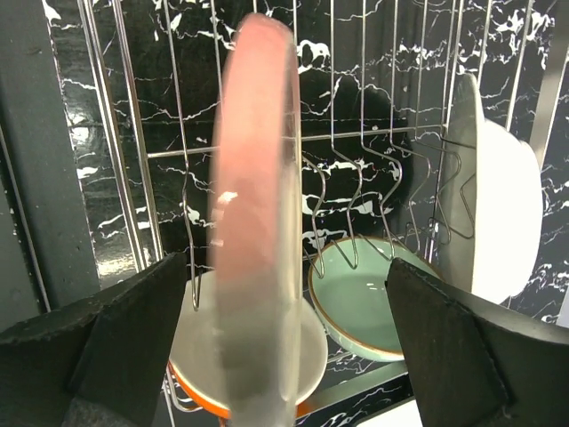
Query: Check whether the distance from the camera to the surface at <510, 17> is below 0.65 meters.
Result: Yes.
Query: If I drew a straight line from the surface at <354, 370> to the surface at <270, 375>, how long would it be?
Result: About 0.383 meters.
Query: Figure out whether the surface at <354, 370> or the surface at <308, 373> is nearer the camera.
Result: The surface at <308, 373>.
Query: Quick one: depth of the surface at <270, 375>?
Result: About 0.100 meters.
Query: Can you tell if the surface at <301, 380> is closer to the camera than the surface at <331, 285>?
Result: Yes.
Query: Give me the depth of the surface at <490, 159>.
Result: About 0.184 meters.
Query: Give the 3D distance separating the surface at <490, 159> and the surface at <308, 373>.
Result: About 0.171 meters.
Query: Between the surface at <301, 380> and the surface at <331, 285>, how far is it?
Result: About 0.086 meters.
